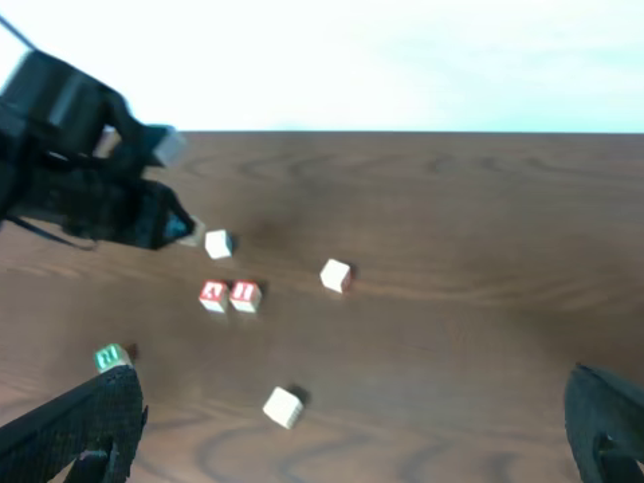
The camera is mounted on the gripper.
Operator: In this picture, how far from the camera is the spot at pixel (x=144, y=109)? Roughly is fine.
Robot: 90 cm.
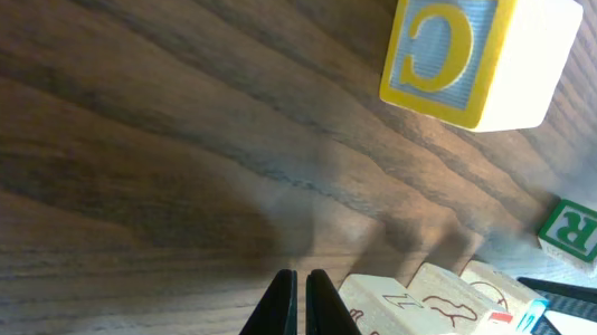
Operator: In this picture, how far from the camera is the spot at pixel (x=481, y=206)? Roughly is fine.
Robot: 16 cm.
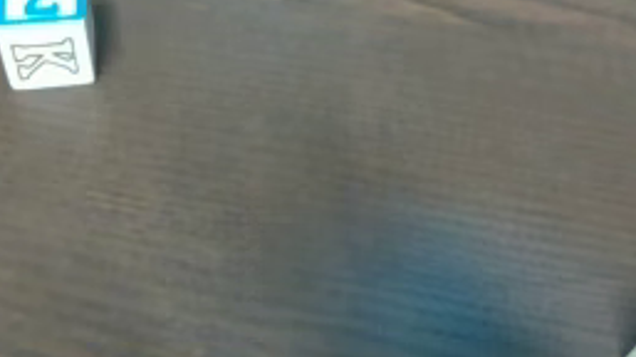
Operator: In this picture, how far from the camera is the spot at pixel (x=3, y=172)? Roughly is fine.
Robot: 25 cm.
